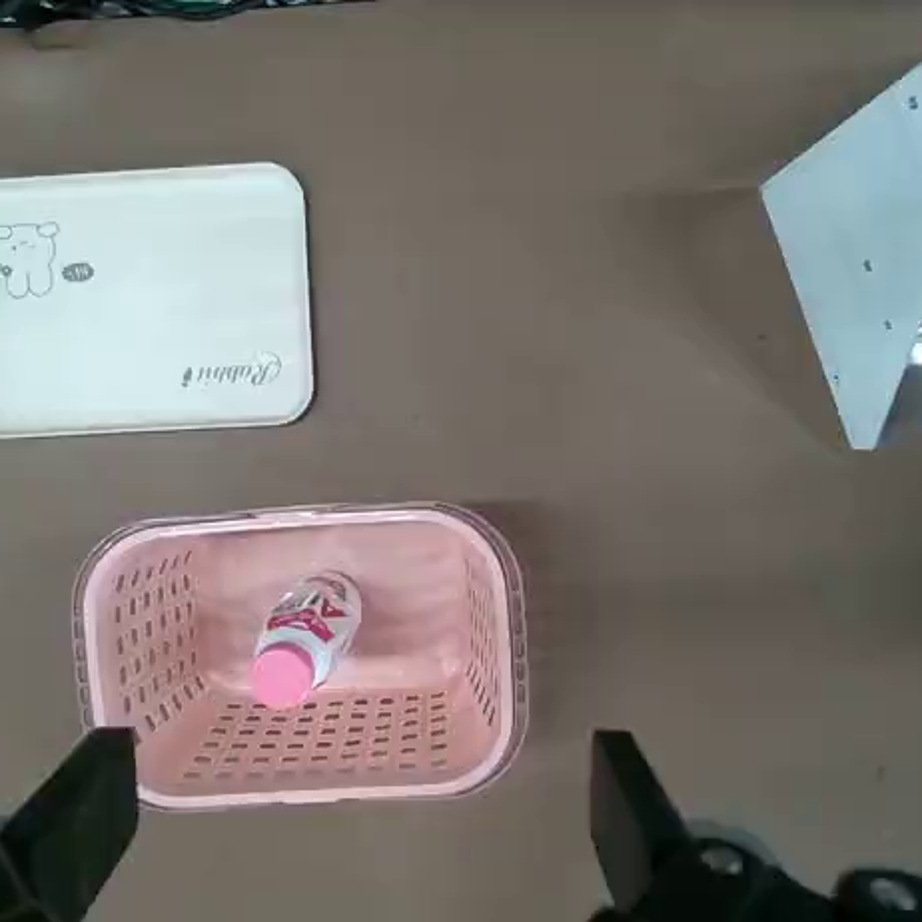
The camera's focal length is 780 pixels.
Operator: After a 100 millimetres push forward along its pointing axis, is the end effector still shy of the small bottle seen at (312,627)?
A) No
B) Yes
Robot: B) Yes
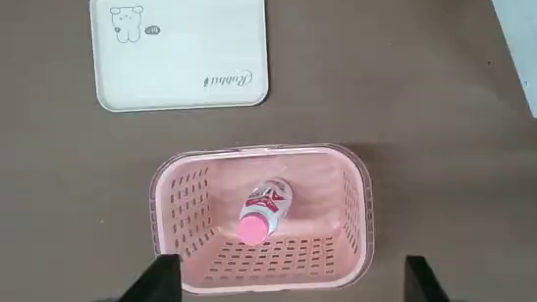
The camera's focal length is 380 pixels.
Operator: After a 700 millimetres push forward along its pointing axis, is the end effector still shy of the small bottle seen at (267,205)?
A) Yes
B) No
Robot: B) No
